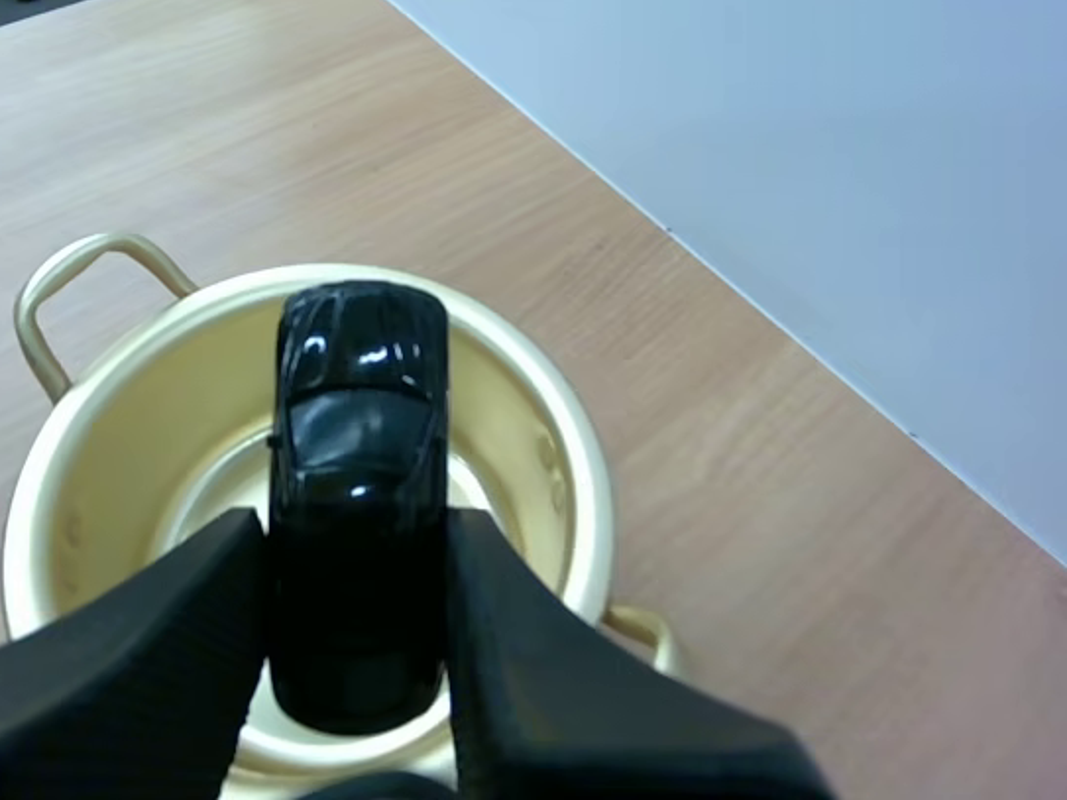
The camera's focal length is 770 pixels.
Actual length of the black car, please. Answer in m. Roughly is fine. From one end to the other, the black car is roughly 0.07 metres.
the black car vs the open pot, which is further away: Seen from the camera, of the black car and the open pot the further one is the open pot.
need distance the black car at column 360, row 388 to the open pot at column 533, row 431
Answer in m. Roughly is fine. The black car and the open pot are 0.12 metres apart.
